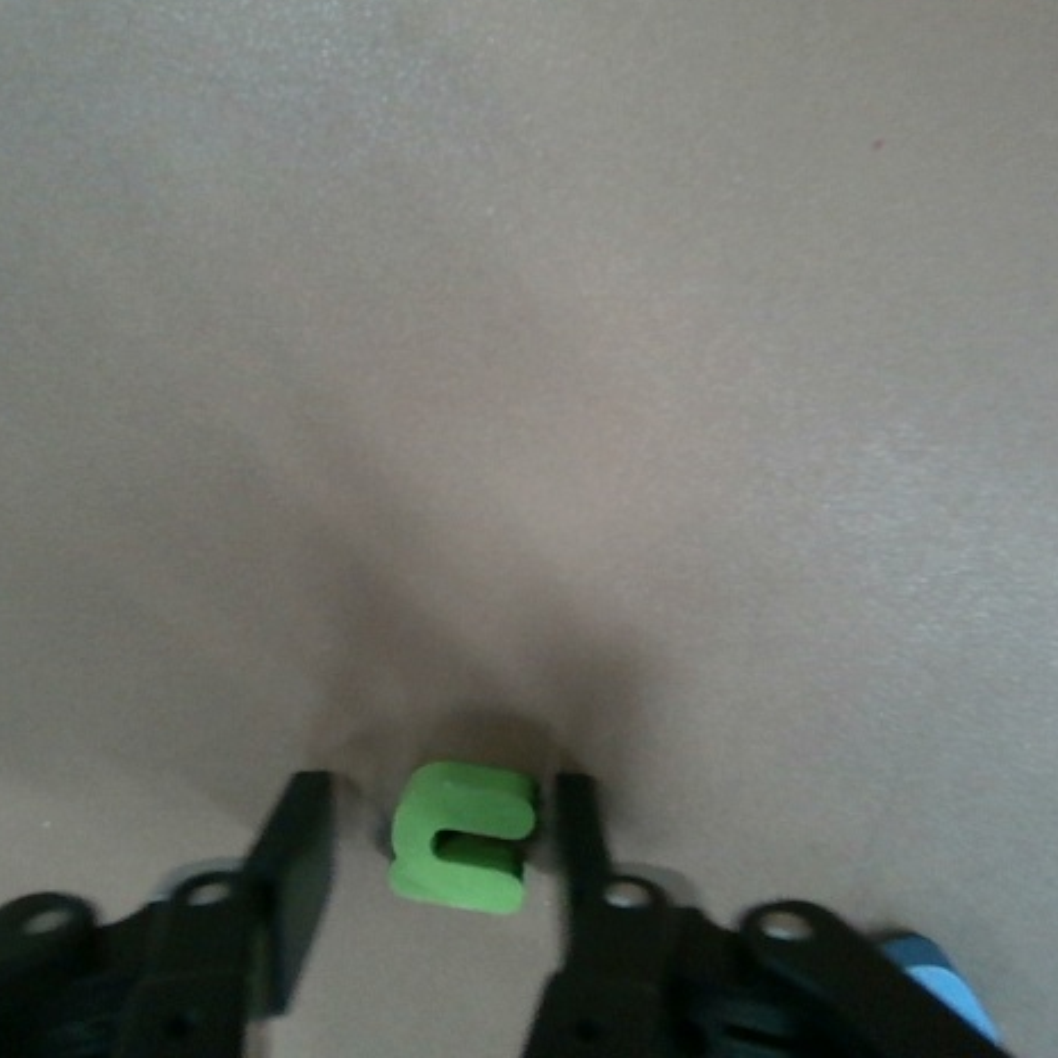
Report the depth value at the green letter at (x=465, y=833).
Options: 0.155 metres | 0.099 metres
0.155 metres

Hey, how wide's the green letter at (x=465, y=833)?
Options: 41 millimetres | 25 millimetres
25 millimetres

